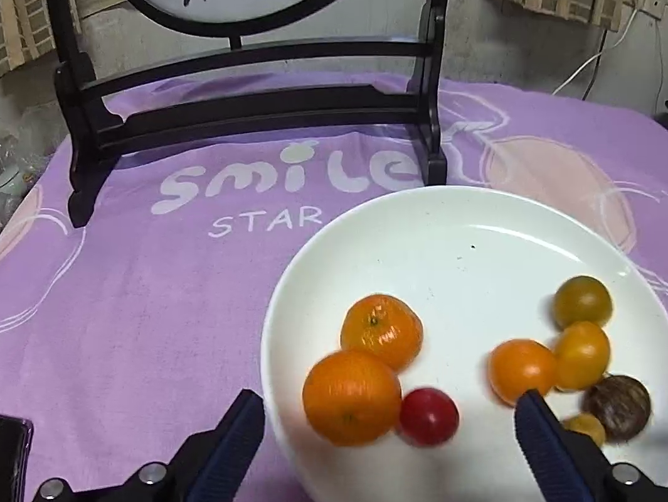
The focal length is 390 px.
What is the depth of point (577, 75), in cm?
88.0
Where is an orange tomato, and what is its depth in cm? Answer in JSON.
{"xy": [523, 370], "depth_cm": 18.4}
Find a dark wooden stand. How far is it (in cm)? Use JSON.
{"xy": [243, 95], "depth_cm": 30.4}
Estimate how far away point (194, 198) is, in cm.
28.9
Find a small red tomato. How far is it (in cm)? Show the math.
Location: (427, 417)
Endpoints: (399, 417), (459, 417)
Apparent span = 459 - 399 = 60 px
Real span: about 2.9 cm
Depth = focal length * real span / apparent span = 390 * 2.9 / 60 = 18.9 cm
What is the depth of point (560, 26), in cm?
77.2
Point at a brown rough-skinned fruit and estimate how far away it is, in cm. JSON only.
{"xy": [616, 408], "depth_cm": 18.0}
